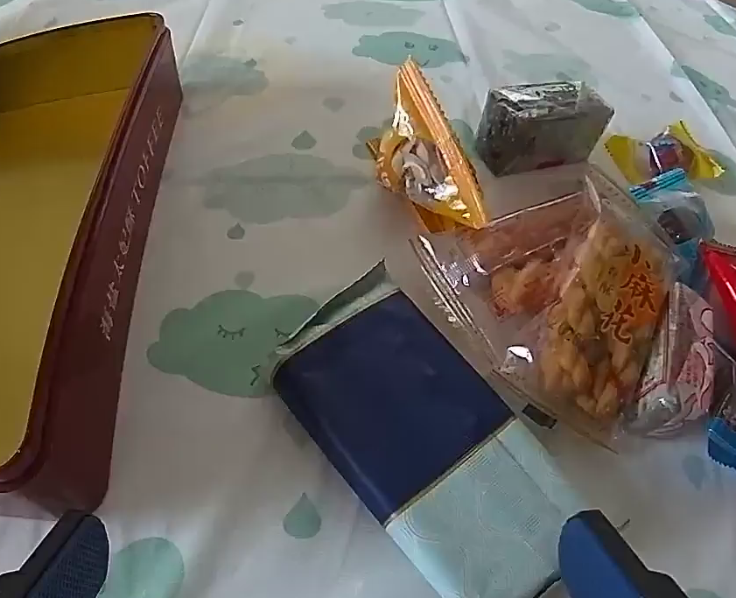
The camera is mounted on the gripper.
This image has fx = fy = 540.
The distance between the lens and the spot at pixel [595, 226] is 0.186 m.
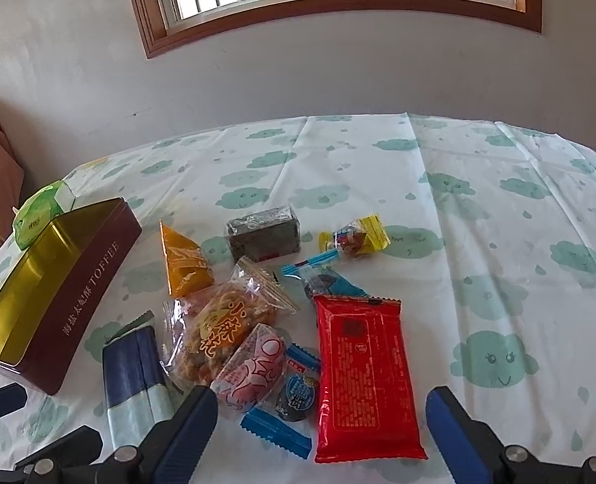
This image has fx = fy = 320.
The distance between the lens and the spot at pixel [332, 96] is 1.128 m.
